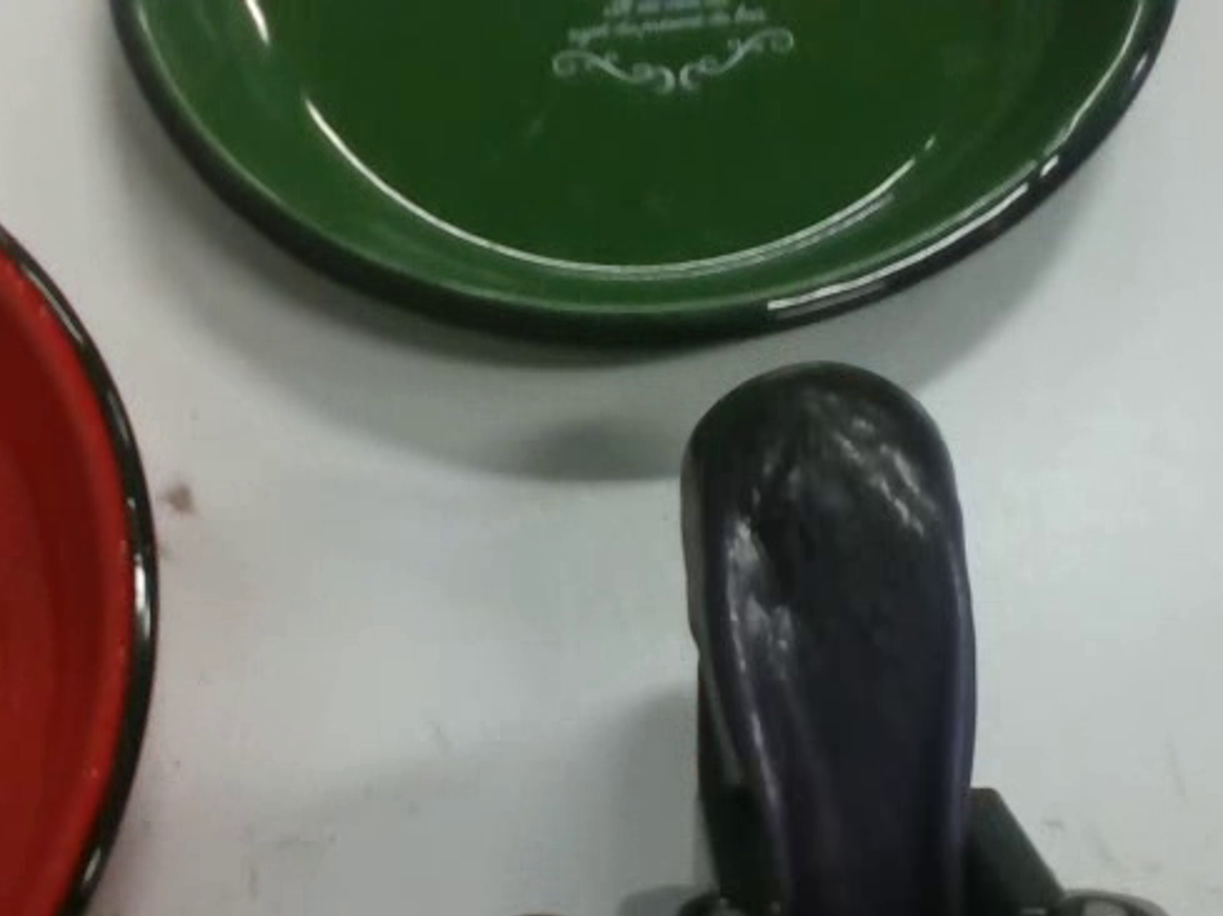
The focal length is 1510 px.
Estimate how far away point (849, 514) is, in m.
0.173
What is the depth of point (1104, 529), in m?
0.297
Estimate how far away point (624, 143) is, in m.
0.328
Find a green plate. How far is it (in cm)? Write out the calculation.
Position in the image: (596, 168)
Endpoints: (201, 168), (1071, 168)
Apparent size = 1071 - 201 = 870 px
Actual size ≈ 17.2 cm
Depth = focal length × actual size / apparent size = 1510 × 17.2 / 870 = 29.9 cm
